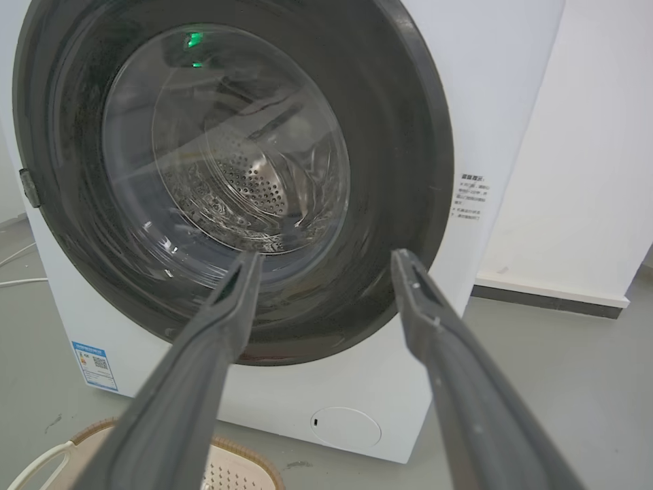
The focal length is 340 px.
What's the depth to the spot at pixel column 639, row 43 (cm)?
Roughly 70.3 cm
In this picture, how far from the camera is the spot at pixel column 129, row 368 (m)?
Roughly 0.589 m
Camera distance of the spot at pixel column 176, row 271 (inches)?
Roughly 17.9 in
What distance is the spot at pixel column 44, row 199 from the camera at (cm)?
Roughly 41.0 cm
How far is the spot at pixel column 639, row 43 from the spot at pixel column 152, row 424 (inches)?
Roughly 42.1 in
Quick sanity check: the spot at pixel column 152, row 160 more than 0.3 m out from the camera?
Yes
